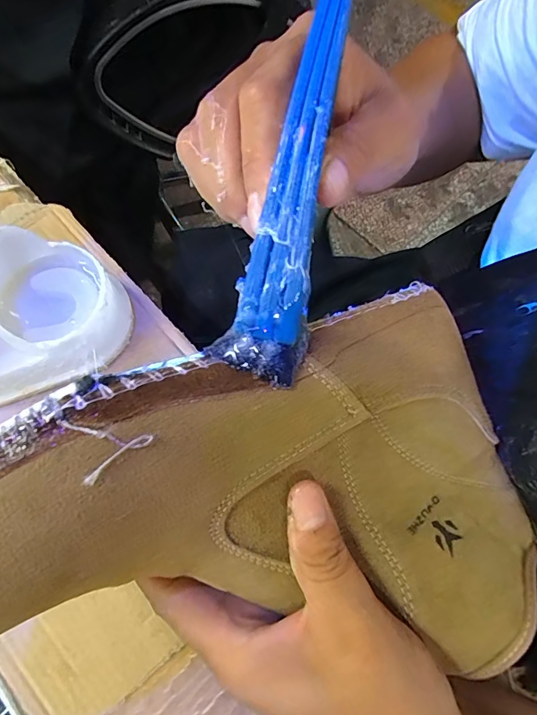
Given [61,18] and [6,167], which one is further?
[61,18]

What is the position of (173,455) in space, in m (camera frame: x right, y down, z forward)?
(-0.029, 0.030, 0.130)

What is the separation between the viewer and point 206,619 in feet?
0.55

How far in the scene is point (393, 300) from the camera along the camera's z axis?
0.20 m

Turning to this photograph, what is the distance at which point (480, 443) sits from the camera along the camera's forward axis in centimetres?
20.5

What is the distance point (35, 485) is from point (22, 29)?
2.151 ft

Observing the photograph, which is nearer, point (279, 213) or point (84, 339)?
point (279, 213)

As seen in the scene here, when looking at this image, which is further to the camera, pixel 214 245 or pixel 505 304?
pixel 214 245

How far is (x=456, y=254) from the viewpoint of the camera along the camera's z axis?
0.45 m

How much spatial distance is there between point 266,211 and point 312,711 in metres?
0.17

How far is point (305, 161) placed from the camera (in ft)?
0.47

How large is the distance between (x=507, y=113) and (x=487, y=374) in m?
0.18

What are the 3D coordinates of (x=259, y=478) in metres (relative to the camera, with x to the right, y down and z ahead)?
(-0.003, 0.041, 0.146)

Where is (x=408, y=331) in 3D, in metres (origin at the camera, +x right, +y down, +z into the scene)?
(0.060, -0.011, 0.186)

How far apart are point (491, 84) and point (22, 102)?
56.6 cm

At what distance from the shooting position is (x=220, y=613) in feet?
0.55

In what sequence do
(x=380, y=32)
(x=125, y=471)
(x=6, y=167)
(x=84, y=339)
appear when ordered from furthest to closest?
(x=380, y=32), (x=6, y=167), (x=84, y=339), (x=125, y=471)

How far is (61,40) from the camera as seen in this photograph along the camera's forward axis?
53.0 centimetres

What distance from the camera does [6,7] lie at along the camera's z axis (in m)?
0.51

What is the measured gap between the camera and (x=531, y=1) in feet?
0.84

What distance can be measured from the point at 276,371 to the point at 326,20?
11.6 cm

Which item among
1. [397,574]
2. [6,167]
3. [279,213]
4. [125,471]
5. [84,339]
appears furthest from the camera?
[6,167]

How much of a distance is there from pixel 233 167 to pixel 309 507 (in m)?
0.12
